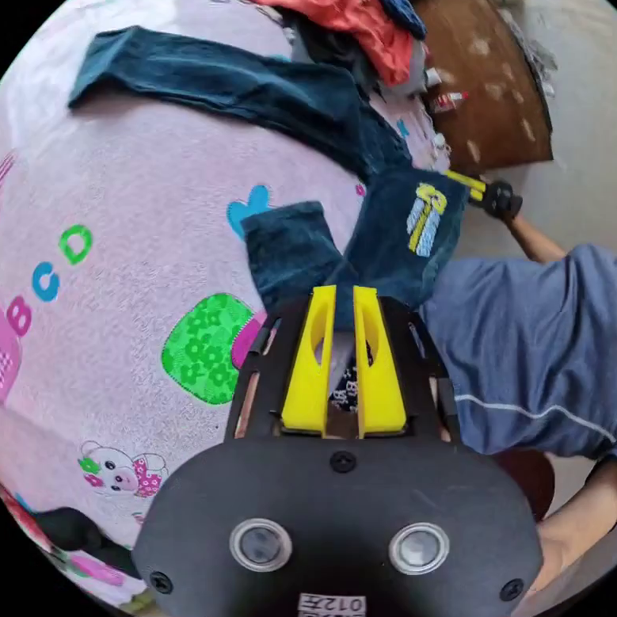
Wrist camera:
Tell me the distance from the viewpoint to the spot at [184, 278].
0.310 m
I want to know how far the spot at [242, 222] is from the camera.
0.362 m
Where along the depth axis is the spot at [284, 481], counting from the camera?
0.047 m
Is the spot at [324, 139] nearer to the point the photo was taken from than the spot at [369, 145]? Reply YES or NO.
YES
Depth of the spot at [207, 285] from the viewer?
0.334 m
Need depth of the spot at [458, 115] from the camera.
0.858 m
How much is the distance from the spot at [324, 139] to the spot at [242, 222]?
0.301 m
